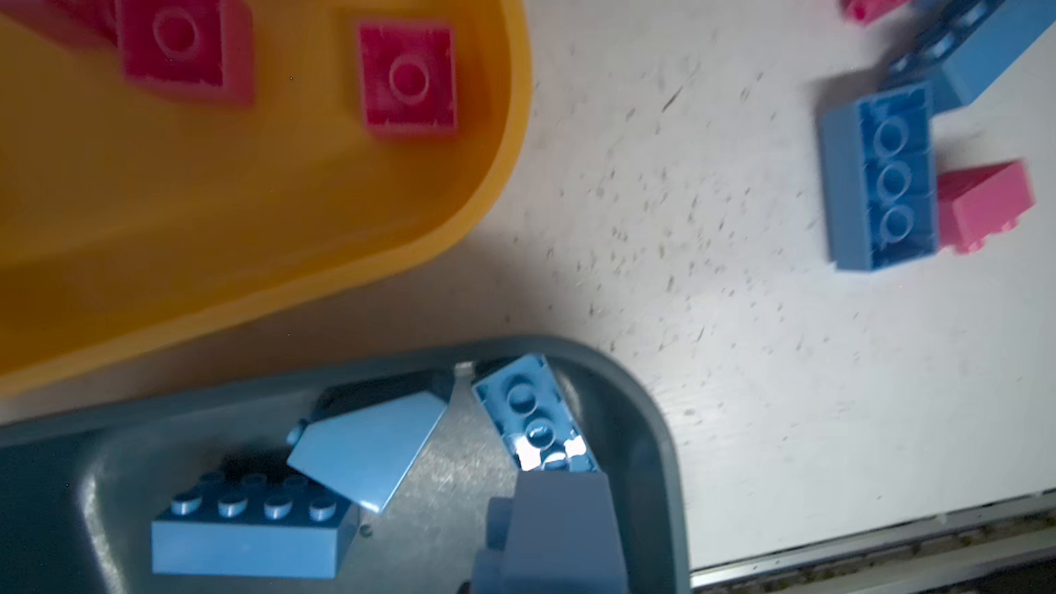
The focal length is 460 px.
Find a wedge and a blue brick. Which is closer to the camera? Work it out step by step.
Wedge: at (370, 447), depth ≈ 16.6 cm
Blue brick: at (560, 552), depth ≈ 7.4 cm
Comparison: 7.4 < 16.6
Closer to the camera: blue brick
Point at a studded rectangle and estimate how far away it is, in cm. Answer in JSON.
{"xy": [250, 536], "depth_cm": 16.7}
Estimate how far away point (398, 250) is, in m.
0.125
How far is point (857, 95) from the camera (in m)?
0.200
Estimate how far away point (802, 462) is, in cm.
22.7
